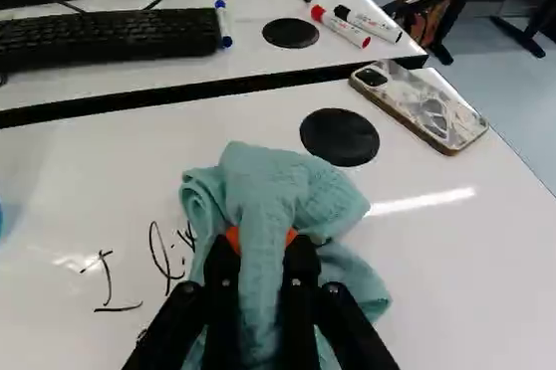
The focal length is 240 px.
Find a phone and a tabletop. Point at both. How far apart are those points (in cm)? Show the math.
Phone: at (418, 104), depth ~ 28.6 cm
Tabletop: at (22, 358), depth ~ 15.8 cm
Offset across the image ~ 42.0 cm
Depth offset = 28.6 - 15.8 = 12.8 cm
Total distance = sqrt(offset across the image**2 + depth offset**2) = sqrt(42.0**2 + 12.8**2) = 43.9 cm
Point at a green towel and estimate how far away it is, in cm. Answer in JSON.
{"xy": [276, 189], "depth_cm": 14.9}
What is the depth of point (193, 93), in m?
0.312
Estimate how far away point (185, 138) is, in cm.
26.7
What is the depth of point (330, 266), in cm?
16.2
